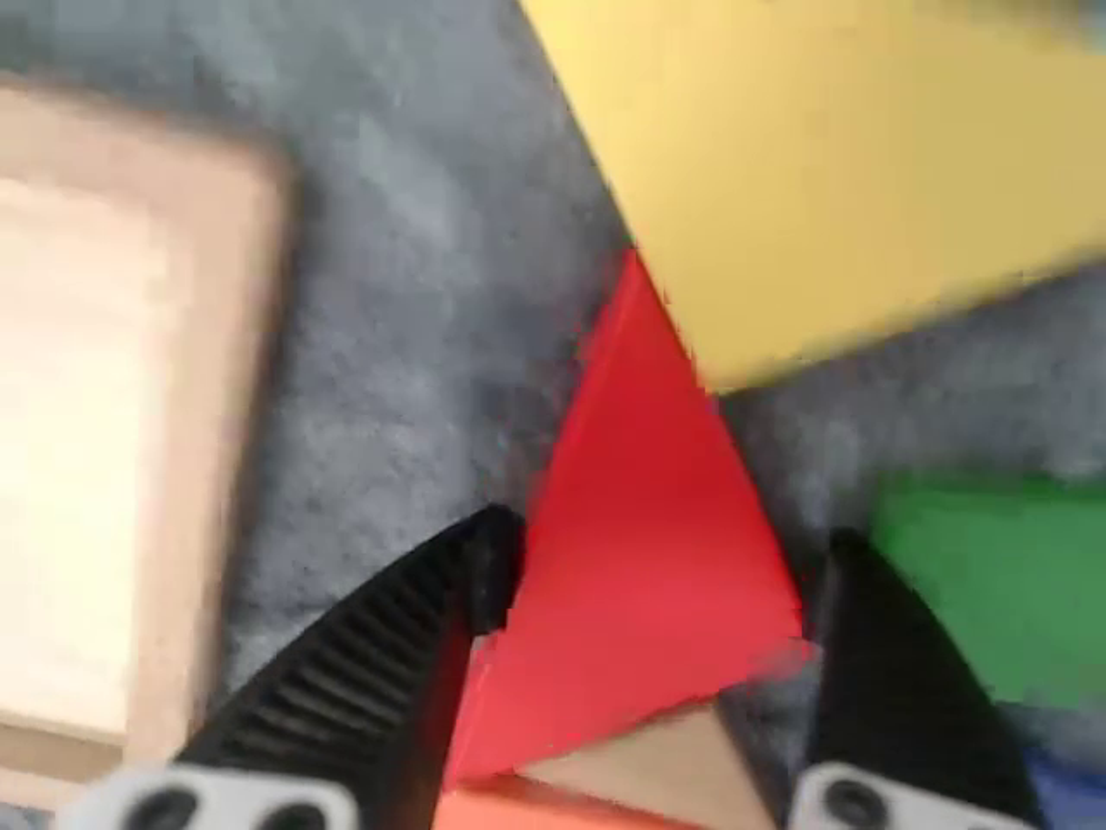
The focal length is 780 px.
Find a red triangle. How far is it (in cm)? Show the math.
Pixel: (654, 600)
Opposite edges: (532, 516), (798, 614)
Apparent size = sqrt((798 - 532)**2 + (614 - 516)**2) = 283 px
Actual size ~ 4.3 cm
Depth = focal length * actual size / apparent size = 780 * 4.3 / 283 = 11.9 cm
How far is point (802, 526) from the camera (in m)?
0.118
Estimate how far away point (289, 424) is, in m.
0.113
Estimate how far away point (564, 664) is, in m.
0.124
